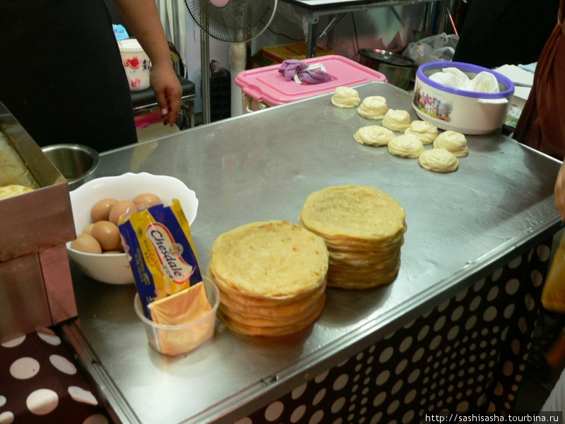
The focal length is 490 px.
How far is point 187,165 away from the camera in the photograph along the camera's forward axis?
134cm

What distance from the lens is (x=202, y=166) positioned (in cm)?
135

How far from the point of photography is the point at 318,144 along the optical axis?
1.50 m

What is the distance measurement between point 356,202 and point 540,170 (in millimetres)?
710

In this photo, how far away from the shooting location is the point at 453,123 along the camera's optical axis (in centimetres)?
159

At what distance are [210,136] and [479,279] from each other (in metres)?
0.87

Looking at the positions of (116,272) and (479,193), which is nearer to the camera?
(116,272)

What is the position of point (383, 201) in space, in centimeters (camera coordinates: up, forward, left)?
(2, 104, -22)

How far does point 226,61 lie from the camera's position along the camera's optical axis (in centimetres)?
388

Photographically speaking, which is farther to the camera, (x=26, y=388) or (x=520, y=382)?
(x=520, y=382)

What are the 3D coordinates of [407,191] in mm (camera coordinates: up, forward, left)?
(54, 1305, -336)

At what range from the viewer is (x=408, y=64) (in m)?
3.43

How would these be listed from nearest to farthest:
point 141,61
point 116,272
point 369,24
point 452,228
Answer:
point 116,272 → point 452,228 → point 141,61 → point 369,24

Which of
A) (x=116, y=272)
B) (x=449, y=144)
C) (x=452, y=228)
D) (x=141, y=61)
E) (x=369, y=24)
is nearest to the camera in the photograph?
(x=116, y=272)

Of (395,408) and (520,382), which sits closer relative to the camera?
(395,408)

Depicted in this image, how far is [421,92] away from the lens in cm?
165

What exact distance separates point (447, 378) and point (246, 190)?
76cm

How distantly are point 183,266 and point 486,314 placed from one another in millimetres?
908

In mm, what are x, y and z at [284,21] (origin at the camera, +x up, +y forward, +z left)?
(1531, 3916, -14)

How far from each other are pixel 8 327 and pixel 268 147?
88 centimetres

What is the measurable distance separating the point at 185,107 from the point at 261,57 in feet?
2.91

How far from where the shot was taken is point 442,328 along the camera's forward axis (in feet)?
3.90

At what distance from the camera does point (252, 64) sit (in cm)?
371
